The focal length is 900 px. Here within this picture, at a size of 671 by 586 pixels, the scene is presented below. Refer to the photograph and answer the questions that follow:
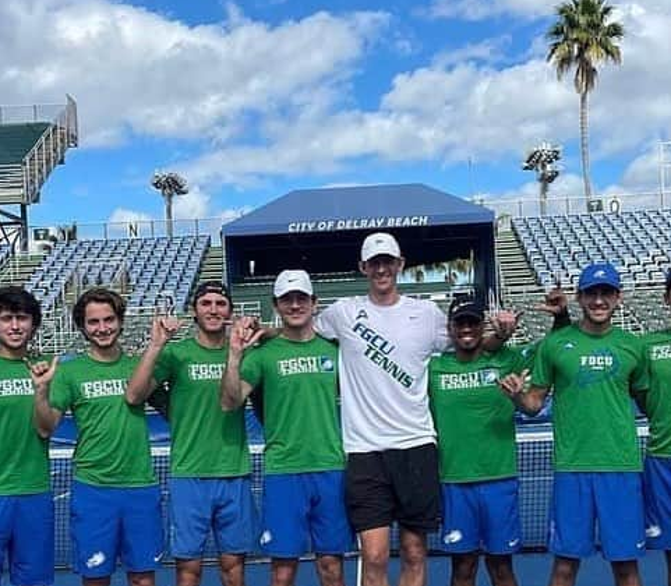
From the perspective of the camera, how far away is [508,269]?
3053 centimetres

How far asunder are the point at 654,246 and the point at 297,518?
26.8 meters

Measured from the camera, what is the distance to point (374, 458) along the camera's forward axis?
461 centimetres

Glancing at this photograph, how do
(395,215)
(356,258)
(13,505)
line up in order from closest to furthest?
(13,505), (395,215), (356,258)

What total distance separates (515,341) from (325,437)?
17.4 meters

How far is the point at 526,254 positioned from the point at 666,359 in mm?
26161

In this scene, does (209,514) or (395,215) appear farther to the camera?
(395,215)

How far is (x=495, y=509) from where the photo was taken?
4.70 meters

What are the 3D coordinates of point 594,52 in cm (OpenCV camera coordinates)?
(1197, -1108, 4221)

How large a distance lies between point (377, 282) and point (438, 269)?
59884mm

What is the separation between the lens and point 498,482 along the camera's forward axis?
475 cm

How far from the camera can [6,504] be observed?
439 centimetres

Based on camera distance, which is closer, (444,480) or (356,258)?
(444,480)

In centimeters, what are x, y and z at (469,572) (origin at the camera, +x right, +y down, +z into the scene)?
(72, 149, 478)

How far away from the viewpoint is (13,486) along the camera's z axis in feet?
14.5

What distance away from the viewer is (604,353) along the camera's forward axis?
464cm

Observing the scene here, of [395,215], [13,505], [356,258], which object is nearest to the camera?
[13,505]

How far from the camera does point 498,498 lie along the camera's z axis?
4716 millimetres

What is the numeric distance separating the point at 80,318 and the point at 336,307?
1351mm

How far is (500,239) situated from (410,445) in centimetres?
2768

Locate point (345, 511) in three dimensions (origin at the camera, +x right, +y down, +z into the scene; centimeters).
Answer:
(5, 114, 467)

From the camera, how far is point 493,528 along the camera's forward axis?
4.70 metres
